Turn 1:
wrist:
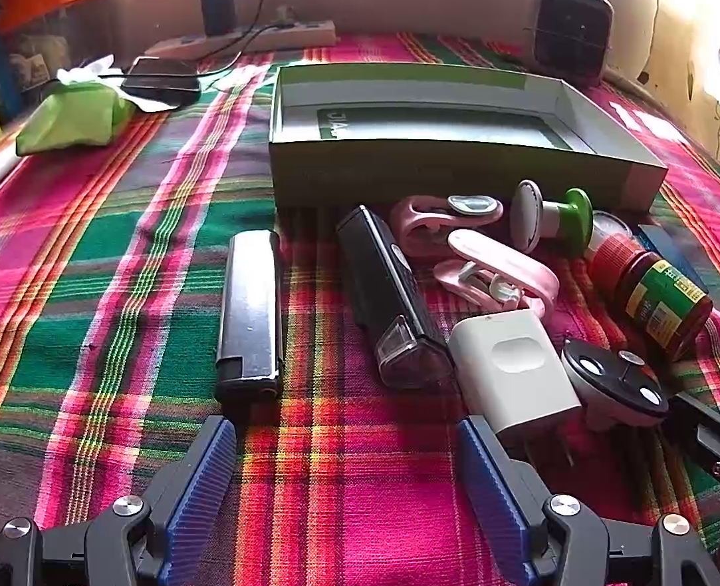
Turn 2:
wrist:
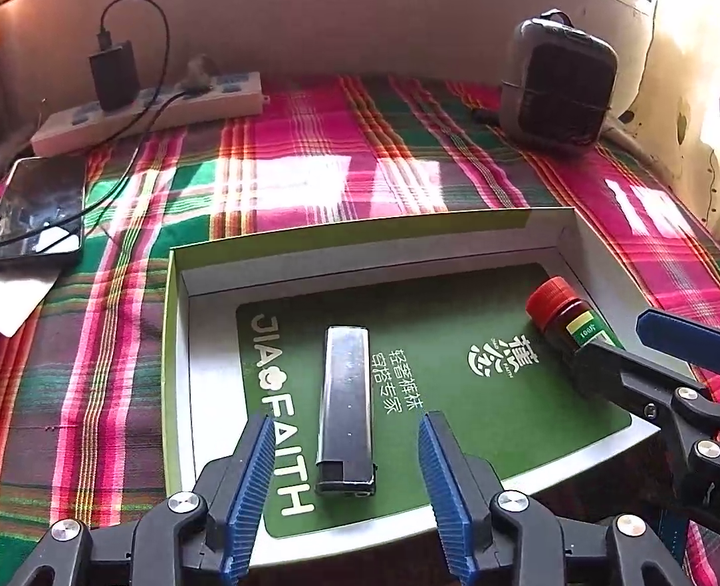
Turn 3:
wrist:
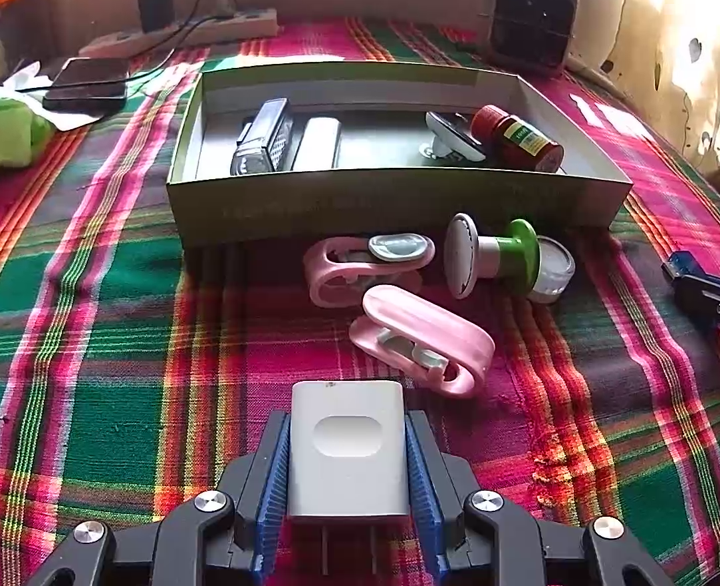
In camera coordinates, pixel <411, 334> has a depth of 12.7 centimeters.
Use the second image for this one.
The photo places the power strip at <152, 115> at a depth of 34.0 centimeters.
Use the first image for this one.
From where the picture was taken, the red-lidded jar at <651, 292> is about 13.5 centimeters away.
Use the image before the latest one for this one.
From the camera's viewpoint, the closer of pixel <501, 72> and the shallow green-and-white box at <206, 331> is the shallow green-and-white box at <206, 331>.
